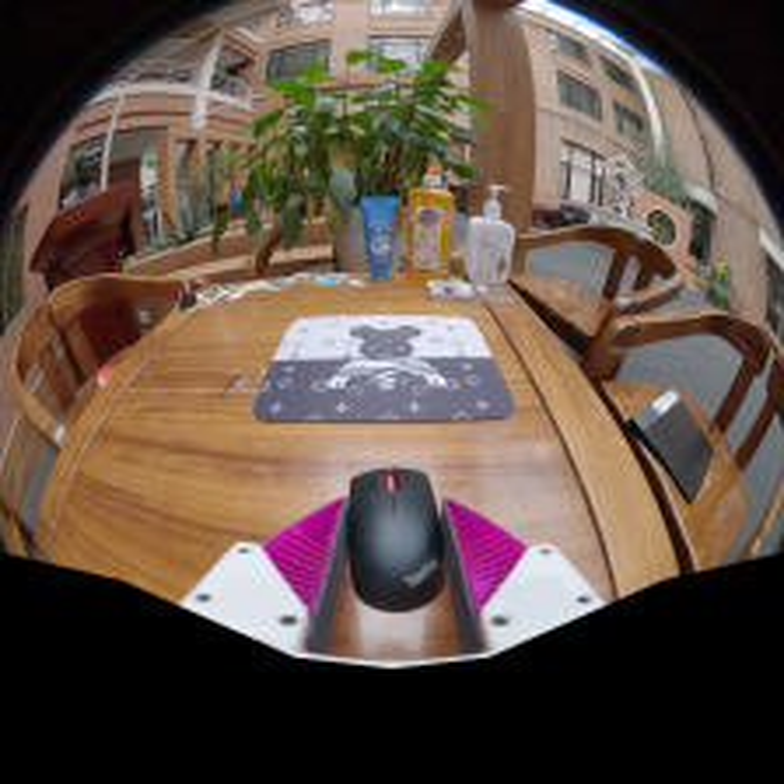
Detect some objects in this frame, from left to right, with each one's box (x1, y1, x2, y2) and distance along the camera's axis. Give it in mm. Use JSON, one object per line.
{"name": "wooden chair", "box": [245, 220, 340, 280], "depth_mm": 1759}
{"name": "mouse pad", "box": [256, 315, 514, 424], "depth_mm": 332}
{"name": "blue squeeze tube", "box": [360, 196, 399, 280], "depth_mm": 469}
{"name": "yellow bottle", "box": [406, 168, 455, 284], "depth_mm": 456}
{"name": "white pump bottle", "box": [466, 186, 514, 287], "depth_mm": 490}
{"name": "wooden chair", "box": [511, 224, 682, 357], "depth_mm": 855}

